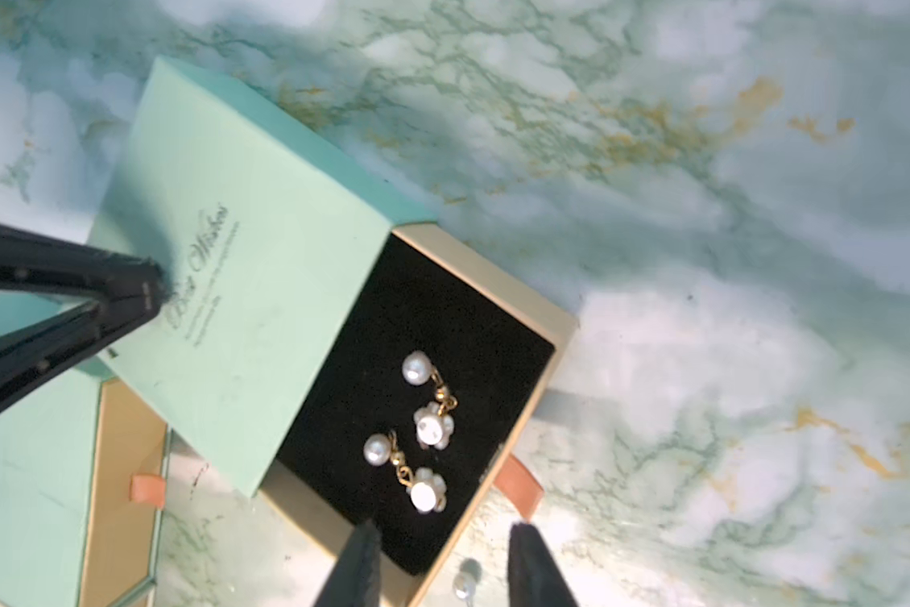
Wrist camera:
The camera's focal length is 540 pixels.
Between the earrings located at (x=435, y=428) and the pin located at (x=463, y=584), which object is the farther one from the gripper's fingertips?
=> The pin.
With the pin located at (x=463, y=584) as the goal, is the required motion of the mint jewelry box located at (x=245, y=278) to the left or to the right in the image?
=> Right.
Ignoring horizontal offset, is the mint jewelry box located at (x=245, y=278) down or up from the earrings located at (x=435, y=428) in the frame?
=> Up.
